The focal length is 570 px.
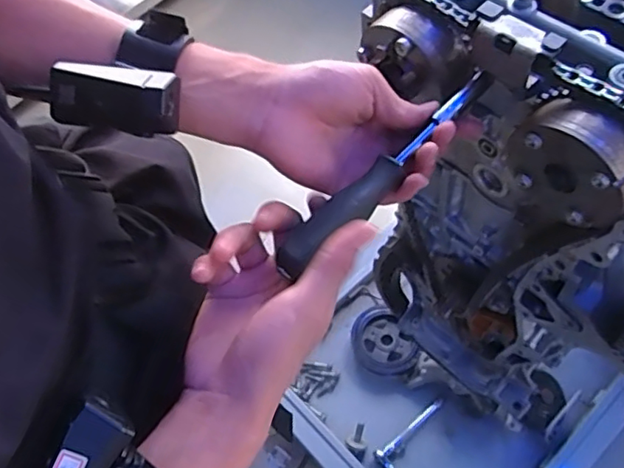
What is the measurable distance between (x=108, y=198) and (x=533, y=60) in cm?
27.6

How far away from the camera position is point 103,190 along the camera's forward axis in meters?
0.369

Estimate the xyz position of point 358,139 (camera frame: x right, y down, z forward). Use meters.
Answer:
(0.031, -0.064, 0.385)

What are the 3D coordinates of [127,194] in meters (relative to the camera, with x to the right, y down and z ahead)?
(-0.125, -0.027, 0.388)

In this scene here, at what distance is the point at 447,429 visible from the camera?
108.1 cm

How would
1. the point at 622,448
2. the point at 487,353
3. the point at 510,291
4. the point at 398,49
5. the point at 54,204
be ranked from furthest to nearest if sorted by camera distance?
1. the point at 622,448
2. the point at 487,353
3. the point at 510,291
4. the point at 398,49
5. the point at 54,204

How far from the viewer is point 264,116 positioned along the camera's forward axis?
0.344 metres

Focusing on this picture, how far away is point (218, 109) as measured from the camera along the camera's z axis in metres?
0.344

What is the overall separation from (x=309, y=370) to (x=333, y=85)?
2.900 ft

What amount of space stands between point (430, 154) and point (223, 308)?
159 mm

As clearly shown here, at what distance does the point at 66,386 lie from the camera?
0.296 m

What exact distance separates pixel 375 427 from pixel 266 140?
2.814 feet

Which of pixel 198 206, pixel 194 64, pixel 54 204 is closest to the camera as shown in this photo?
pixel 54 204

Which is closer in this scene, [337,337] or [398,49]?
[398,49]

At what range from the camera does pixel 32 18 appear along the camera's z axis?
331 mm

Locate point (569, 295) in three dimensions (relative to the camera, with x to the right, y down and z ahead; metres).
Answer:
(0.238, 0.057, 0.531)

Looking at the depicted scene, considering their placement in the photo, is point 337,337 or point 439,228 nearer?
point 439,228

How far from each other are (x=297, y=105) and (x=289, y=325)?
0.134 metres

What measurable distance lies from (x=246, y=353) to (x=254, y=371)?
0.034ft

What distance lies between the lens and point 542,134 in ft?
1.119

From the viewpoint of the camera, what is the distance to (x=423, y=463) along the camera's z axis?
41.41 inches

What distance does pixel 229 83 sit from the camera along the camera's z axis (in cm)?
34.5

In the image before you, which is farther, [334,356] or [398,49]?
[334,356]
